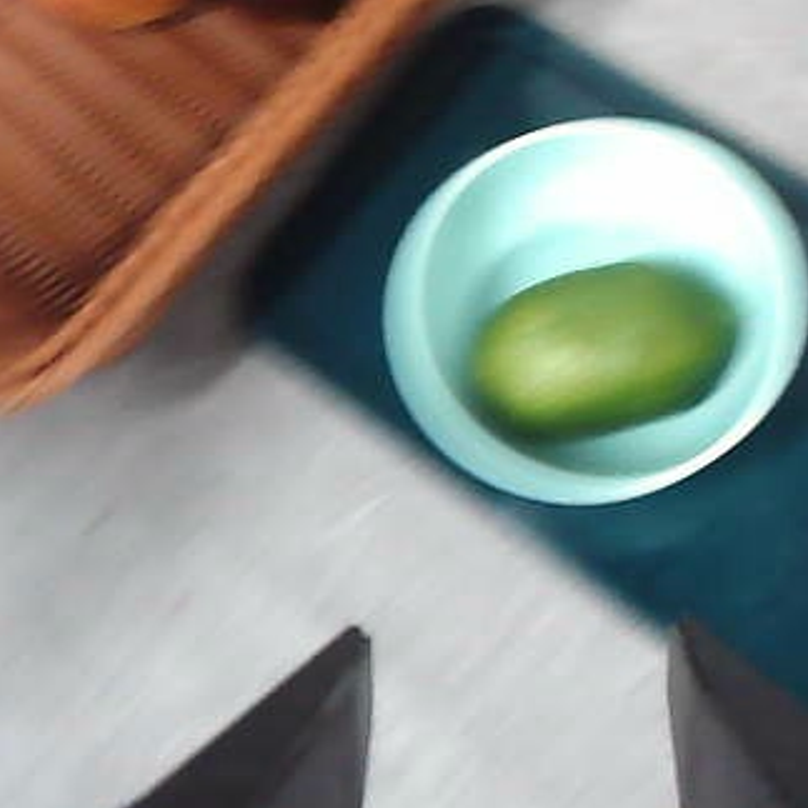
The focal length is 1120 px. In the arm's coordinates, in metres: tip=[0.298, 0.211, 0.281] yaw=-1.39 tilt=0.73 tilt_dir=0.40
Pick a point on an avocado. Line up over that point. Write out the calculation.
Avocado: at (599, 348)
Going straight down, the gripper lands at: (653, 744)
Offset right in the image ≈ -0.009 m
Offset up in the image ≈ 0.109 m
Image right, in the arm's axes = (cos(yaw), sin(yaw)) = (cos(-1.39), sin(-1.39)) = (0.180, -0.984)
Image up, in the arm's axes = (-sin(yaw), cos(yaw)) = (0.984, 0.180)
Move = offset right · image right + offset up · image up = -0.009 · (0.180, -0.984) + 0.109 · (0.984, 0.180) = (0.106, 0.028) m
Target = tip + move = (0.298, 0.211) + (0.106, 0.028) = (0.404, 0.239) m
Length of the move = √(0.106² + 0.028²) = 0.110 m
Already lined up (within 0.02 m)? 0.110 ≥ 0.02, so no
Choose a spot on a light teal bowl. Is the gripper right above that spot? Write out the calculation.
Light teal bowl: at (449, 358)
Going straight down, the gripper lands at: (653, 744)
Offset right in the image ≈ -0.059 m
Offset up in the image ≈ 0.116 m
Image right, in the arm's axes = (cos(yaw), sin(yaw)) = (cos(-1.39), sin(-1.39)) = (0.180, -0.984)
Image up, in the arm's axes = (-sin(yaw), cos(yaw)) = (0.984, 0.180)
Move = offset right · image right + offset up · image up = -0.059 · (0.180, -0.984) + 0.116 · (0.984, 0.180) = (0.104, 0.079) m
Target = tip + move = (0.298, 0.211) + (0.104, 0.079) = (0.402, 0.290) m
Length of the move = √(0.104² + 0.079²) = 0.131 m
Lined up (within 0.02 m)? 0.131 ≥ 0.02, so no
